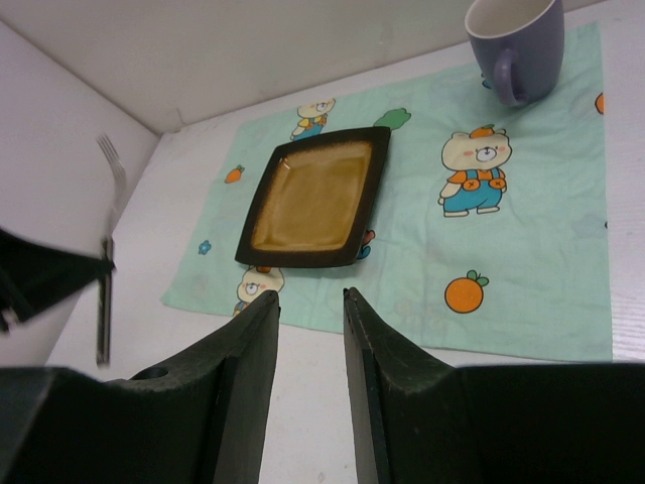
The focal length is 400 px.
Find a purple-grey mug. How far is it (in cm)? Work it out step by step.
Position in the image: (514, 45)
Opposite edges: (474, 53), (562, 53)
Size in the image = 562 - 474 = 88 px
Actual size: about 8.1 cm
Depth = focal length * actual size / size in the image = 400 * 8.1 / 88 = 36.8 cm
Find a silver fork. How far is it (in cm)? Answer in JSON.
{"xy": [106, 282], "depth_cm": 35.8}
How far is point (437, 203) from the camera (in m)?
0.419
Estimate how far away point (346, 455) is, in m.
0.355
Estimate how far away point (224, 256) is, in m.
0.580
